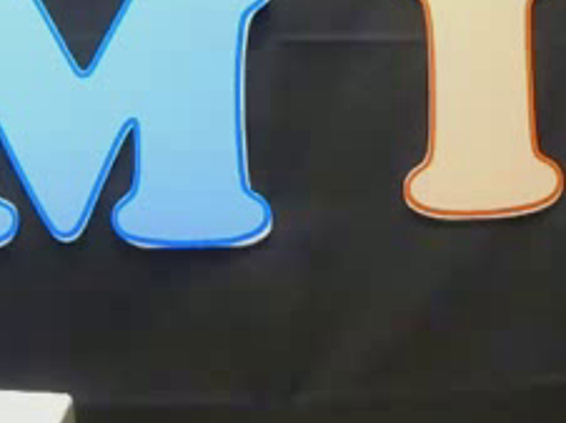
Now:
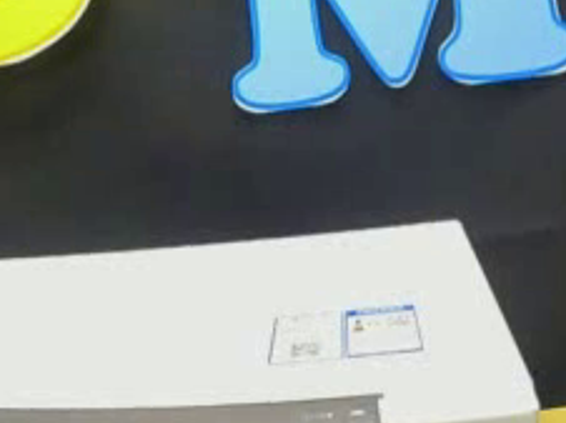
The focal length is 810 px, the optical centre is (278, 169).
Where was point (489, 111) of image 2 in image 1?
[173, 273]
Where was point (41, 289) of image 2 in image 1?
out of view
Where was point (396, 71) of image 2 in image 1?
[66, 225]
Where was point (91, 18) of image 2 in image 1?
out of view
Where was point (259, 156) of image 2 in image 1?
out of view
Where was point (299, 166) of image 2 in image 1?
out of view
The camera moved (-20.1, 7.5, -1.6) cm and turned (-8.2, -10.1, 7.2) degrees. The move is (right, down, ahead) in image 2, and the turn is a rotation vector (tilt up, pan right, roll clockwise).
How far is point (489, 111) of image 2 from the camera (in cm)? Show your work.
Match in image 1: (173, 273)
Lens distortion: too large to triangulate
Depth by eye ≈ 83.6 cm
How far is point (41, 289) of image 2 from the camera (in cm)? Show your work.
Match in image 1: out of view, so can't triangulate
Depth by eye ≈ 65.9 cm
